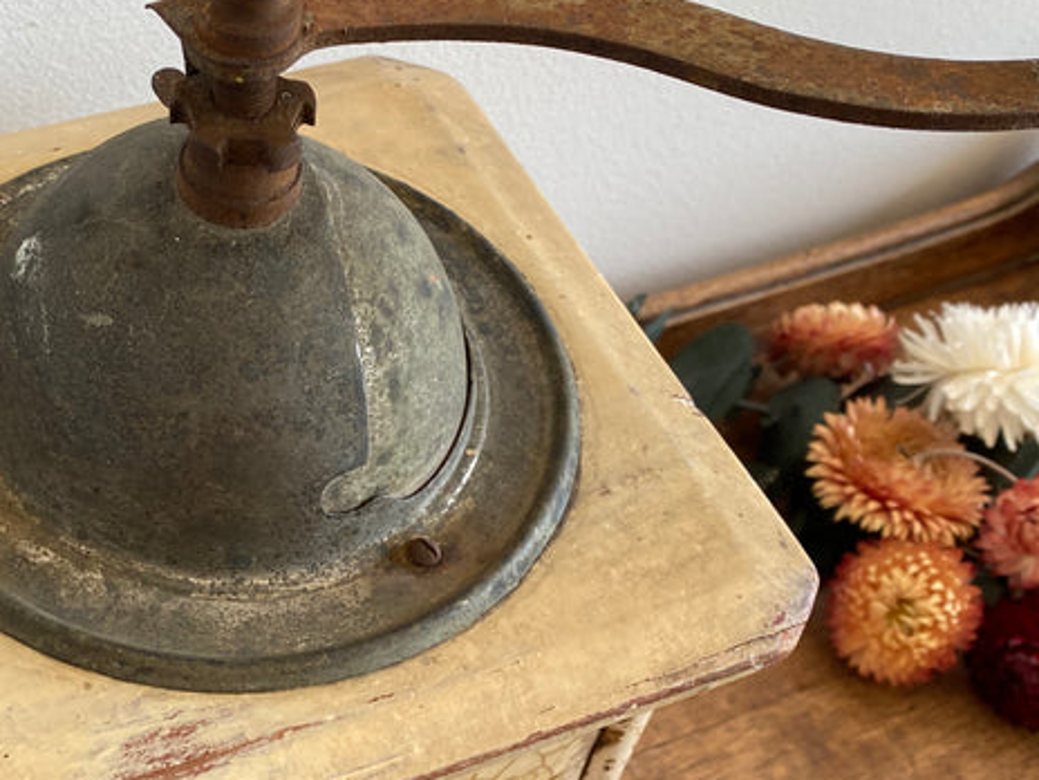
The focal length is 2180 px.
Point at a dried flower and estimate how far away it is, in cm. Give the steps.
Location: (894, 474)
Edge pixels: (813, 433), (979, 516)
Size in the image = sqrt((979 - 813)^2 + (516 - 433)^2) = 186 px
Physical size: about 4.1 cm
Depth = focal length * physical size / size in the image = 2180 * 4.1 / 186 = 48.1 cm
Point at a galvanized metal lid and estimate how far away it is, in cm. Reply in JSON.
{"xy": [222, 386], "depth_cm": 31.8}
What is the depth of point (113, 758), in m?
0.322
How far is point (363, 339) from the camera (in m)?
0.323
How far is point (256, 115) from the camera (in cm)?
30.0
